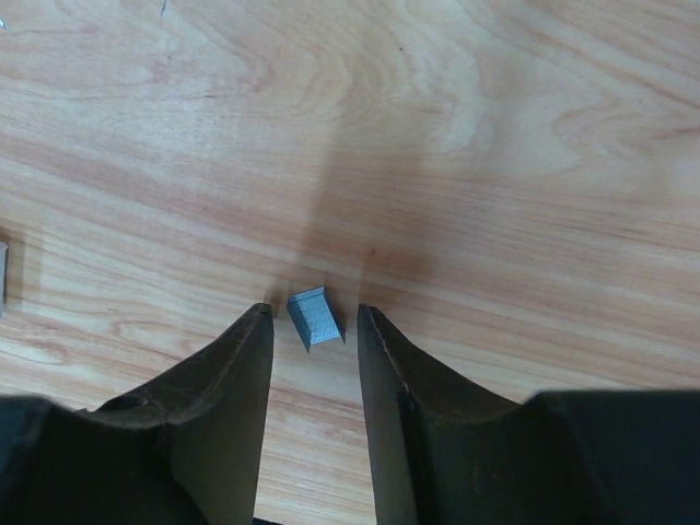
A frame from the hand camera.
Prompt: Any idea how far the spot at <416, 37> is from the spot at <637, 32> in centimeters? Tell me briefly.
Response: Somewhere around 5.4 cm.

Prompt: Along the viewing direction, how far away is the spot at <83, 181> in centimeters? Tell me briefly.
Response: 13.4 cm, roughly.

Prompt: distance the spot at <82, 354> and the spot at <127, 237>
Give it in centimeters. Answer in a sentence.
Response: They're about 5.0 cm apart.

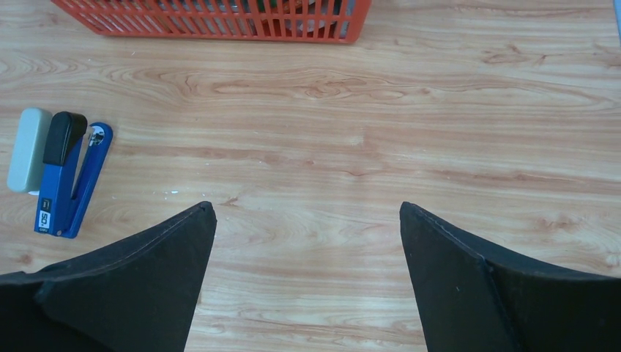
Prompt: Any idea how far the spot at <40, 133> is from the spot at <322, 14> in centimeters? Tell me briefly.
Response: Somewhere around 37.1 cm.

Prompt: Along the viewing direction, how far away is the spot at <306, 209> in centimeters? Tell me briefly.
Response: 38.8 cm, roughly.

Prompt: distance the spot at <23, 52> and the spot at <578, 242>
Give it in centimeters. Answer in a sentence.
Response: They're about 78.7 cm apart.

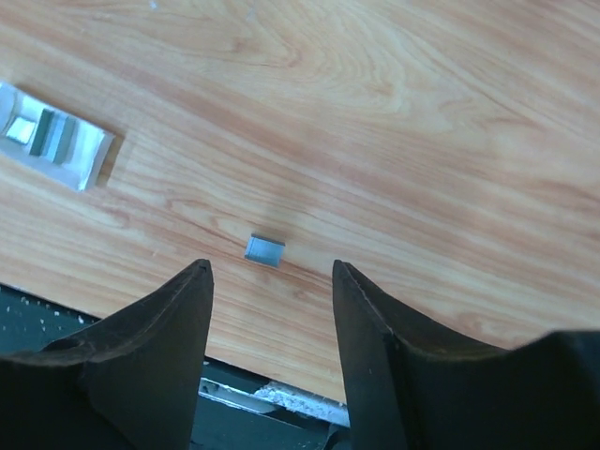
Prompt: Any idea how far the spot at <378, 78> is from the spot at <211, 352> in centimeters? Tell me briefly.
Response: Somewhere around 17.3 cm.

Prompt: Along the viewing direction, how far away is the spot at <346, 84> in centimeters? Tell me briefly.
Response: 20.4 cm, roughly.

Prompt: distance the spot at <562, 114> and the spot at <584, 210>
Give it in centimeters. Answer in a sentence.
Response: They're about 5.6 cm apart.

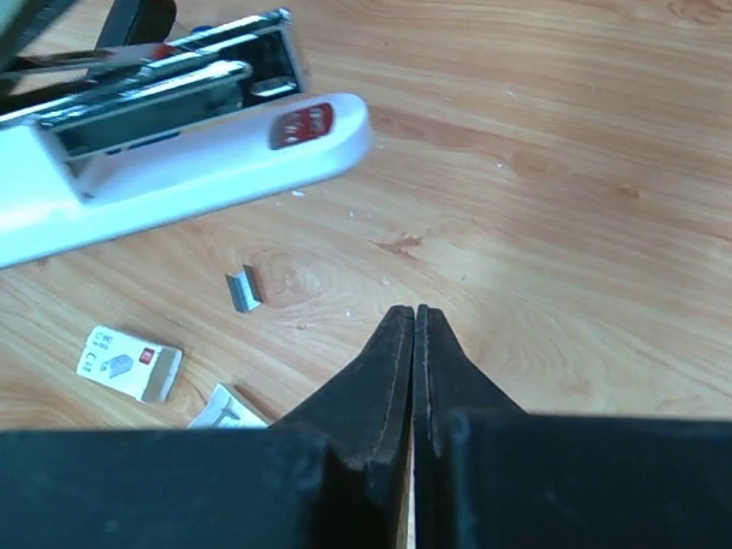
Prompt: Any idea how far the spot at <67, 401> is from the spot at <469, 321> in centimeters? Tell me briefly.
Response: Somewhere around 25.3 cm.

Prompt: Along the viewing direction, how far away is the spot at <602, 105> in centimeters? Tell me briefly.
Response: 28.2 cm, roughly.

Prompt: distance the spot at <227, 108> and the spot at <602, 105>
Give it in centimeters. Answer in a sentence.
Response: They're about 21.6 cm apart.

